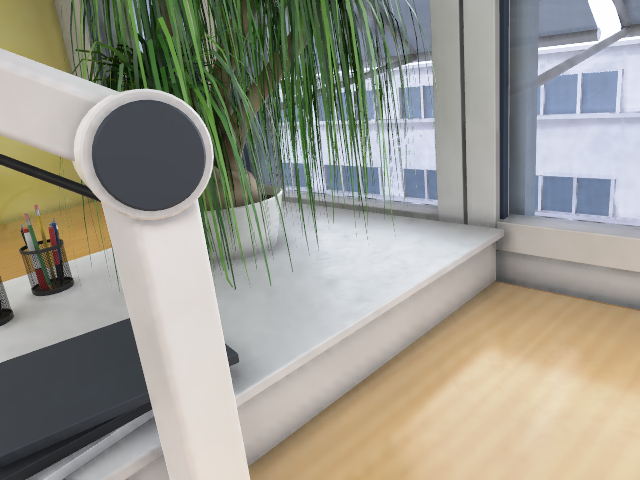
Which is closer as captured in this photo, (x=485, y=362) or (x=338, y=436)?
(x=338, y=436)

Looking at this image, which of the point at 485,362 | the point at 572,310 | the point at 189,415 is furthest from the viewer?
the point at 572,310

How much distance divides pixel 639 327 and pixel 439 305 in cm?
35.4

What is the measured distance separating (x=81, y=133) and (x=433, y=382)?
66.3cm

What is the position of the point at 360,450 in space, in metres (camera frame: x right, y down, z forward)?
(0.056, 0.290, 0.702)

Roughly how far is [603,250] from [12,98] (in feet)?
3.338

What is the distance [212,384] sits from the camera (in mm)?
480

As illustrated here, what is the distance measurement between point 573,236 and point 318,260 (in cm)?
52.5

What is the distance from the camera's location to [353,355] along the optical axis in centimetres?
83.1

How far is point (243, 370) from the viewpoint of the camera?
2.266 feet

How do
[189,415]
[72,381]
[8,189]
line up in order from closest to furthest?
1. [189,415]
2. [72,381]
3. [8,189]

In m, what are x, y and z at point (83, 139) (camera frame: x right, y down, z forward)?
(-0.170, -0.072, 0.366)

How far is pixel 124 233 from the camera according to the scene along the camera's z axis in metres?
0.421

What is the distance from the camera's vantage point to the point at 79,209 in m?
2.508

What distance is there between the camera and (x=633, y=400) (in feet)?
2.423

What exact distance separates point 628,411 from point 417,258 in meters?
0.435

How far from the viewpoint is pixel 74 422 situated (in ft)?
1.801

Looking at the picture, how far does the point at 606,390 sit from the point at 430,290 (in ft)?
1.085

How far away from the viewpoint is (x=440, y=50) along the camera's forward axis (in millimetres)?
1122

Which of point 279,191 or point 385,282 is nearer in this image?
point 385,282

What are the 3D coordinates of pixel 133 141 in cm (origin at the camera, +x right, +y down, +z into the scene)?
(-13.8, -7.3, 37.8)

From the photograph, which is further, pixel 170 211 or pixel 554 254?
pixel 554 254

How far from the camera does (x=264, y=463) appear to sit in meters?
0.698
